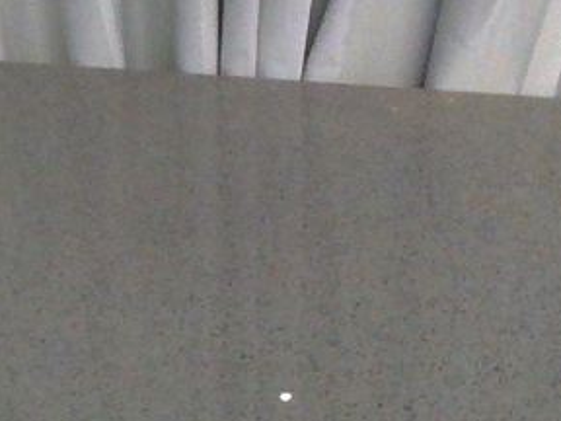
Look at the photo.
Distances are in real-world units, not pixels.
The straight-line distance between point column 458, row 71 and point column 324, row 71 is eleven centimetres.
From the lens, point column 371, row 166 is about fifty-eight centimetres away.
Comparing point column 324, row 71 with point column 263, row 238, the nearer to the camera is point column 263, row 238.
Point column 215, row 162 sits fifty-seven centimetres from the camera.
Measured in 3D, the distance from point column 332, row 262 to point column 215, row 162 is fourteen centimetres.
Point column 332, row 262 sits forty-eight centimetres from the camera.
